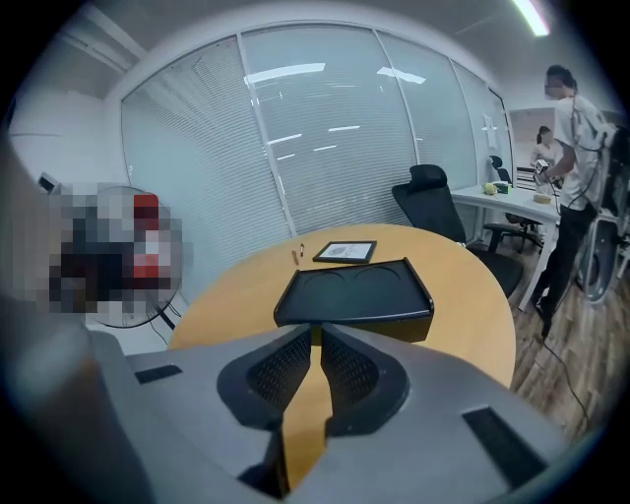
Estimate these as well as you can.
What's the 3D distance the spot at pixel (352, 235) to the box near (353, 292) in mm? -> Approx. 464 mm.
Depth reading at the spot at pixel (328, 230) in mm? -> Approx. 837 mm.
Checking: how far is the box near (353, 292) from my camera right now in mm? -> Approx. 246 mm.
